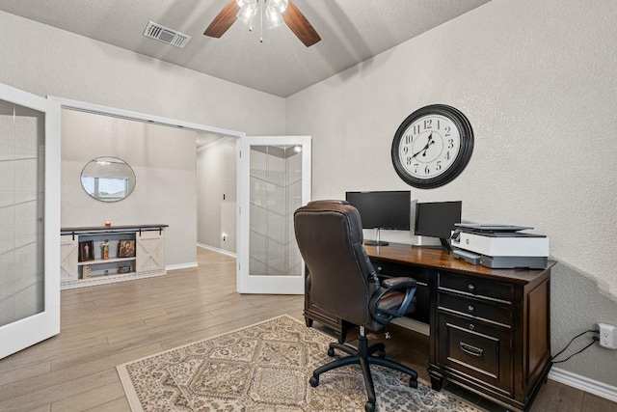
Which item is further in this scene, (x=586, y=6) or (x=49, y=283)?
(x=49, y=283)

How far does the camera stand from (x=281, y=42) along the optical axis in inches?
114

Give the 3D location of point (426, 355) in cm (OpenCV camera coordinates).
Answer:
(95, 120, 231)

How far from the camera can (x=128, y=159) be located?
4.91 m

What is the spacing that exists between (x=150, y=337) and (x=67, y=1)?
285 cm

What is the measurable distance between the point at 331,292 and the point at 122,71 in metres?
3.04

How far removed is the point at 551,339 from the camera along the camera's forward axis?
6.62 ft

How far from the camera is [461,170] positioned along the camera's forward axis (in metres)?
2.46

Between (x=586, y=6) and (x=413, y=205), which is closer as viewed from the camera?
(x=586, y=6)

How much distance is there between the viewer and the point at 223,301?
3510mm

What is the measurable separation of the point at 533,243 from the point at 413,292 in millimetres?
755

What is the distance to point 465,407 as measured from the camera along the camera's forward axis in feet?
5.56

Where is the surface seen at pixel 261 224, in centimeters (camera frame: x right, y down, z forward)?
(-64, 25, 397)

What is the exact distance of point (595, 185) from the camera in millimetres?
1847

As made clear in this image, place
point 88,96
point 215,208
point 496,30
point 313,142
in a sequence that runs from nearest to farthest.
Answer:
1. point 496,30
2. point 88,96
3. point 313,142
4. point 215,208

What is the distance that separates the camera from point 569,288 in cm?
195

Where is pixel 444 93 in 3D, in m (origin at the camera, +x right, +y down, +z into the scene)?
(1.21, -1.00, 2.56)

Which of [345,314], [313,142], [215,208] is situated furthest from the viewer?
[215,208]

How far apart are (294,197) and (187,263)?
9.29 ft

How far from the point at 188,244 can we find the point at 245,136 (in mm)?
2723

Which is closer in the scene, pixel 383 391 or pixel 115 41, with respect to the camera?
pixel 383 391

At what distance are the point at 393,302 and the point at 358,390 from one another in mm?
625

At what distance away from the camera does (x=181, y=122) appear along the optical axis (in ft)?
11.0
